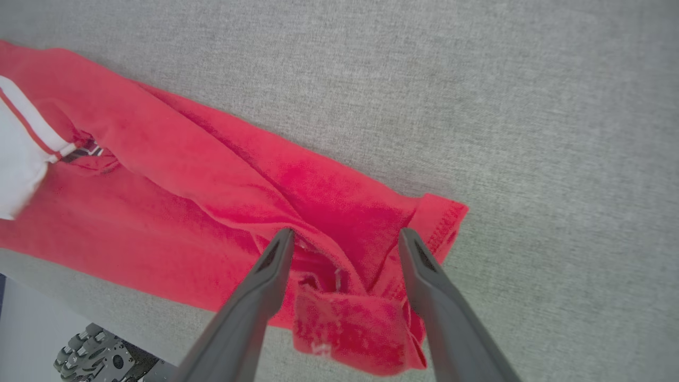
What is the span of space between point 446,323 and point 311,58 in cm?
14.6

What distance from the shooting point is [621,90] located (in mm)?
122

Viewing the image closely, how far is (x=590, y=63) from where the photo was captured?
126mm

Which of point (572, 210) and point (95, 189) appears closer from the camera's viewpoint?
point (572, 210)

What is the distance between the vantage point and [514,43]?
133 mm

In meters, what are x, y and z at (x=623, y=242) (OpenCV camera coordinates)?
(0.136, 0.026, 0.119)

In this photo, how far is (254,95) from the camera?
158mm

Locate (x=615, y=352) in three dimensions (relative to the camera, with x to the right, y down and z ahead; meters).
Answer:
(0.136, 0.080, 0.120)

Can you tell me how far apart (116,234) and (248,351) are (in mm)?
156

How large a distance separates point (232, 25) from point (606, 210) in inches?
9.05

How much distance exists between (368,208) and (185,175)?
9.2cm

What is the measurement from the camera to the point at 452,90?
0.448 ft

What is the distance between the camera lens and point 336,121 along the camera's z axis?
5.80 inches

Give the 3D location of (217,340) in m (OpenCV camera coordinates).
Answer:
(-0.028, 0.035, 0.061)

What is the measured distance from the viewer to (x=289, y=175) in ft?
0.44

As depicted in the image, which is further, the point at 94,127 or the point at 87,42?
the point at 87,42

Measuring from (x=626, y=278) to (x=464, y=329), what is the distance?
0.12m

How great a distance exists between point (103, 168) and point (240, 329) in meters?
0.16

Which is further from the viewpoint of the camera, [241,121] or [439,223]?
[241,121]

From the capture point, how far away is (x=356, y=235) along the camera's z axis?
0.419 ft

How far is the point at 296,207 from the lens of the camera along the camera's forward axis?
13.2 centimetres
